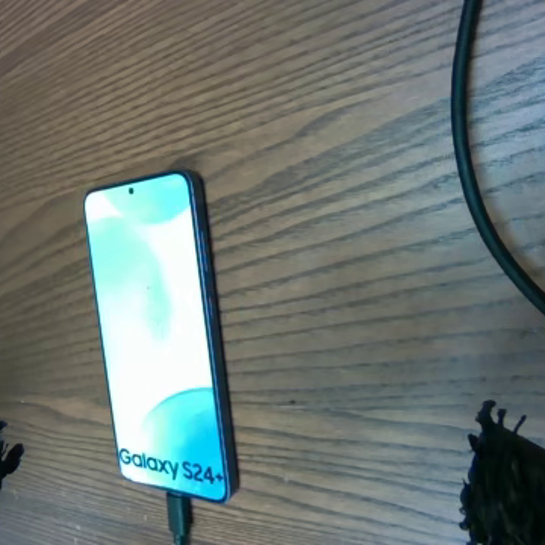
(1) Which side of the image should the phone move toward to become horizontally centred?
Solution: right
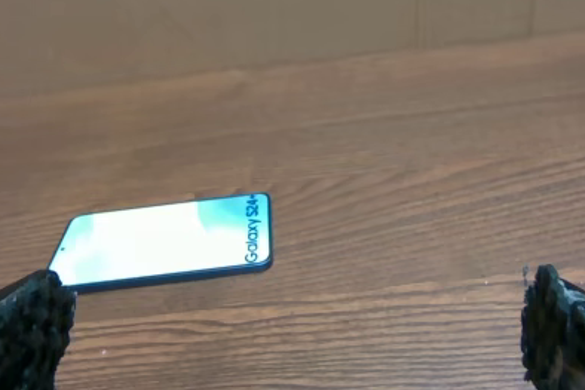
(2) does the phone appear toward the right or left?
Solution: left
